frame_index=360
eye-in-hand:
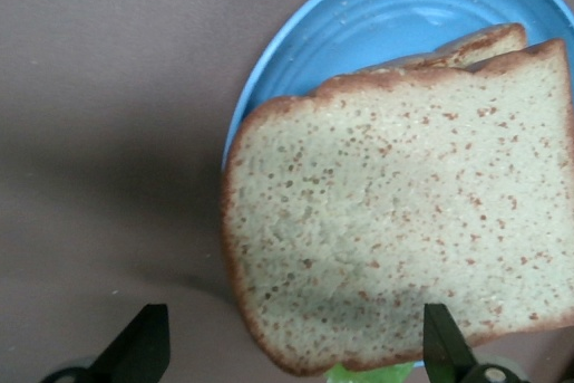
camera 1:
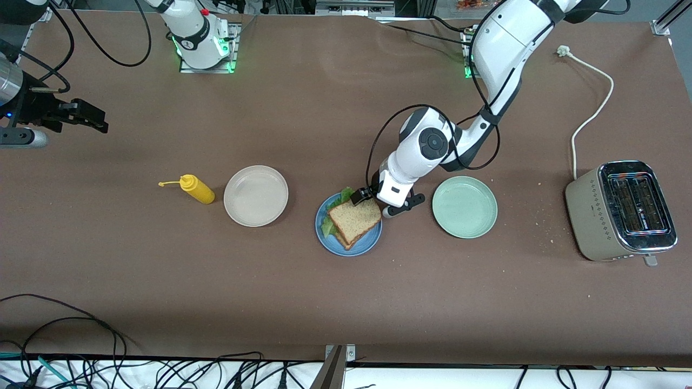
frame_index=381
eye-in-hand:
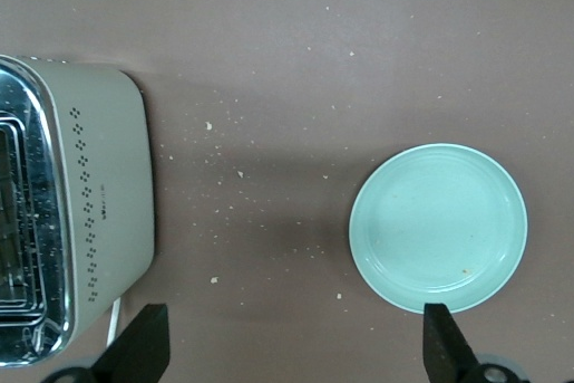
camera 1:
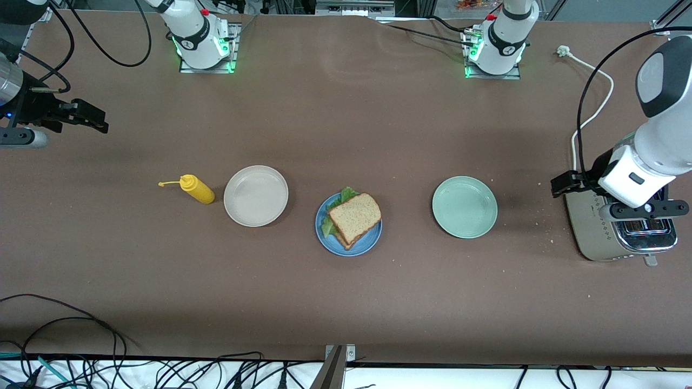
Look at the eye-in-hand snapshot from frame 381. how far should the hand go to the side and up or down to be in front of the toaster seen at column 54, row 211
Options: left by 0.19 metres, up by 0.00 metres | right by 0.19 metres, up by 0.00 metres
left by 0.19 metres, up by 0.00 metres
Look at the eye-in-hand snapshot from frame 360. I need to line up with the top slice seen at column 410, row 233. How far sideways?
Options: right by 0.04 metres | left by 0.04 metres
right by 0.04 metres
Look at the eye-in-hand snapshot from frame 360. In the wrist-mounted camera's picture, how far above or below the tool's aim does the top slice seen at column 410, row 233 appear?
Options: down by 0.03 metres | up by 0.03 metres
up by 0.03 metres
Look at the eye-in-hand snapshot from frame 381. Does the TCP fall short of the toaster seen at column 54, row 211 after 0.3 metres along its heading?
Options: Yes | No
No
